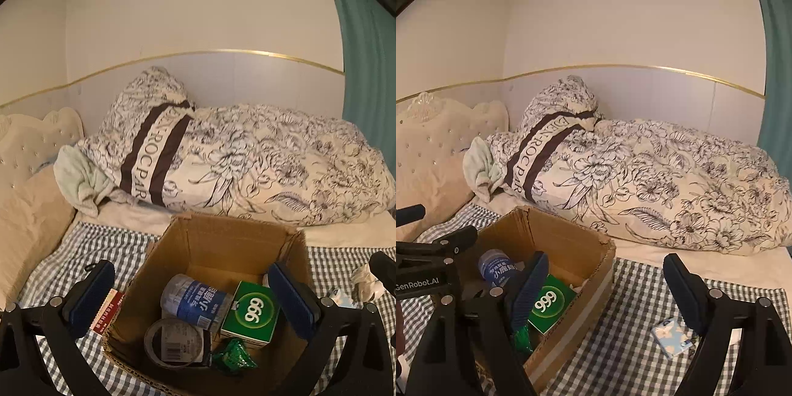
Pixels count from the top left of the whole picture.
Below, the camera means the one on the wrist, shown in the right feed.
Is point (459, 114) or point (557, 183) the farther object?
point (459, 114)

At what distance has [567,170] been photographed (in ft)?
1.677

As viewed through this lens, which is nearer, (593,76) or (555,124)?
(555,124)

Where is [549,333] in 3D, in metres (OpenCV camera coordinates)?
(-0.050, 0.142, 0.158)

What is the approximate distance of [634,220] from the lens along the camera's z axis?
46.1 centimetres

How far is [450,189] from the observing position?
57.9 cm

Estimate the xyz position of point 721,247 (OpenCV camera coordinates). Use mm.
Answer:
(349, 135, 418)

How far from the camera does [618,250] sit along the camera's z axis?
472mm

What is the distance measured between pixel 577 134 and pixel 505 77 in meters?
1.442

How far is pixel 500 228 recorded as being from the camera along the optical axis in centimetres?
34.4

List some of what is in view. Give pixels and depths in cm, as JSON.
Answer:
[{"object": "small blue-and-white packet", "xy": [671, 336], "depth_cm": 24.7}]

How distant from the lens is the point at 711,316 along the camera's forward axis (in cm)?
5.8

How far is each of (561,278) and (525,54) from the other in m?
1.683

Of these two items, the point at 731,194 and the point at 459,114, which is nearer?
the point at 731,194

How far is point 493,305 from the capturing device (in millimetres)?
68

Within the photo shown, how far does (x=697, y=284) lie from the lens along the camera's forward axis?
8.1cm

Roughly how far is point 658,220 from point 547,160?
1.140 feet

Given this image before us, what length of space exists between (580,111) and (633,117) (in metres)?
0.471
